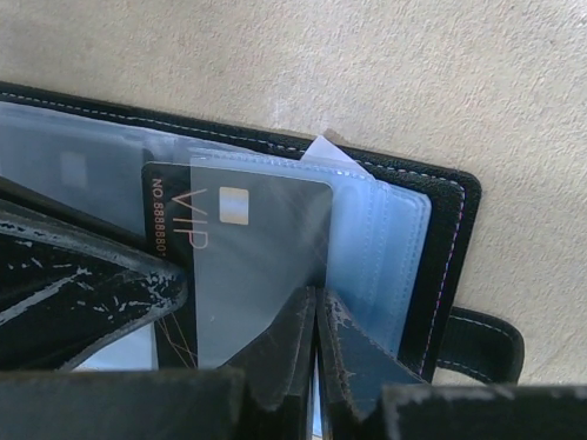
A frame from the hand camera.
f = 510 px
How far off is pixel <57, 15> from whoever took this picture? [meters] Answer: Approx. 0.151m.
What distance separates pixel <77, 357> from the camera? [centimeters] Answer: Approx. 13.6cm.
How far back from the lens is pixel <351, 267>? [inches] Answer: Approx. 5.6in.
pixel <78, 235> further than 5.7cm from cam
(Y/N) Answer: Y.
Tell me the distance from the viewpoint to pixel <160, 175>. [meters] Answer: Approx. 0.150m.
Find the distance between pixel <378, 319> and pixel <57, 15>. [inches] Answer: Approx. 5.0in.
